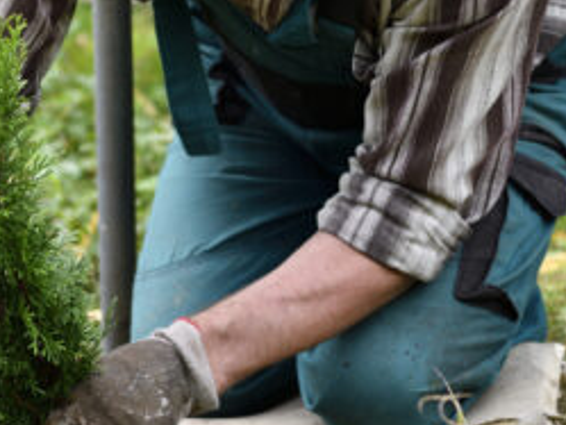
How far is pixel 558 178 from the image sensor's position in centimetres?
328

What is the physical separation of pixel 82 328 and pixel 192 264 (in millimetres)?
1094

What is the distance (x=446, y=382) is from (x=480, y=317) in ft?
0.88

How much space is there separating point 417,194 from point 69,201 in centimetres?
214

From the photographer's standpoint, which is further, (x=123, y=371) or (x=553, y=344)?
(x=553, y=344)

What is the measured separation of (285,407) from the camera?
130 inches

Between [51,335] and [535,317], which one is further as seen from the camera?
[535,317]

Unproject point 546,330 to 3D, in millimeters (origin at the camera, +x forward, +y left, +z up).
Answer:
(3594, -633, -285)

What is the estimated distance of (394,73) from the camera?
273 cm

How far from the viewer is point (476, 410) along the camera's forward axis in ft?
10.2

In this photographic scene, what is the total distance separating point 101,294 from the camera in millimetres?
3293

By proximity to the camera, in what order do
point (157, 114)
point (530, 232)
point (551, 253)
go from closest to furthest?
1. point (530, 232)
2. point (551, 253)
3. point (157, 114)

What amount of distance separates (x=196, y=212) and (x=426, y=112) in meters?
0.92

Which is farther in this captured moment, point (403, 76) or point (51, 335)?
point (403, 76)

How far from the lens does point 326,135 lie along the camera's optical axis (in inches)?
130

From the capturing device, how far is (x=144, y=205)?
466cm

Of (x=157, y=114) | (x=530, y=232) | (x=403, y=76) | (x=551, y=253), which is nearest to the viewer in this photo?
(x=403, y=76)

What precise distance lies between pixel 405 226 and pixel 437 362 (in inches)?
15.6

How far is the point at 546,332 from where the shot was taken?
3.58 m

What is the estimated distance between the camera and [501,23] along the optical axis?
2.67 metres

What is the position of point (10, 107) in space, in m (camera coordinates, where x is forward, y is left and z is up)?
(2.15, 0.40, 0.15)

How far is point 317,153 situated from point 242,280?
0.34 metres

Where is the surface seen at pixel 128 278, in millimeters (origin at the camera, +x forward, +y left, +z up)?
(3306, 347, -148)
